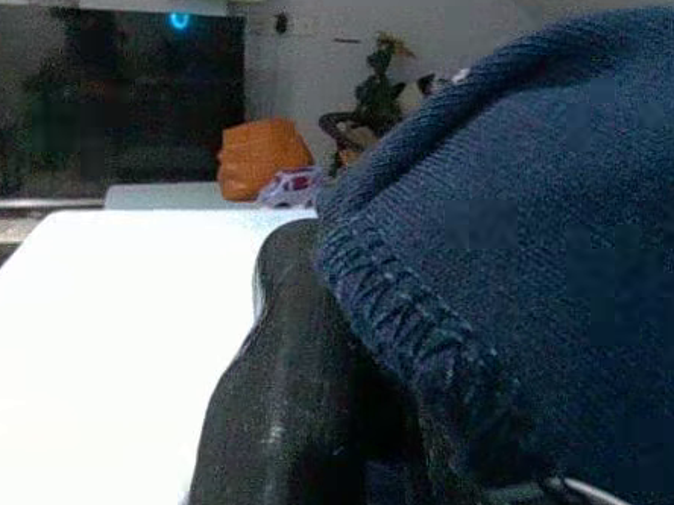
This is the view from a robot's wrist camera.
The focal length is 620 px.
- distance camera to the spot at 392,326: 59 mm
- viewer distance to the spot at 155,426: 394 mm
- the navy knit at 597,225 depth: 60 mm
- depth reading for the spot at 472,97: 67 mm
